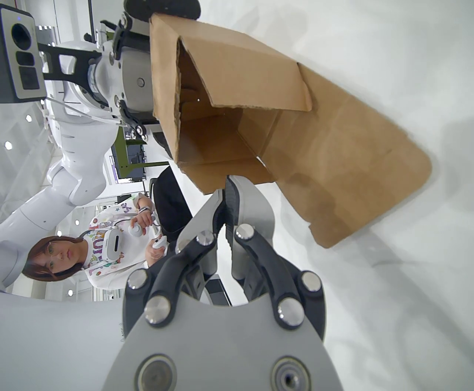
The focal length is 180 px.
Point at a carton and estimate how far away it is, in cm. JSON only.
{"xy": [242, 124], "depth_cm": 18.3}
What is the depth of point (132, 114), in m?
0.170
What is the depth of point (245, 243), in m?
0.080
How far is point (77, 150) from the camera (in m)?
0.319
